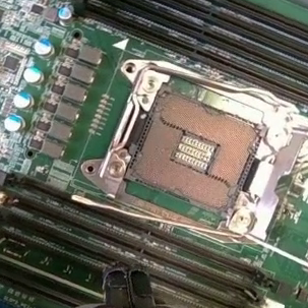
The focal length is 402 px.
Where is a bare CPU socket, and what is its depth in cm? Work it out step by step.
Position in the image: (195, 146)
Edge pixels: (143, 132), (247, 171)
Size in pixels = √((247 − 143)² + (171 − 132)²) = 111 px
Real size ≈ 5.7 cm
Distance from the camera = focal length × real size / size in pixels = 402 × 5.7 / 111 = 20.6 cm
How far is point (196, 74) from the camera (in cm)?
20.5
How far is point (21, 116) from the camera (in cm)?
20.9
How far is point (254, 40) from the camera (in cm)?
20.3
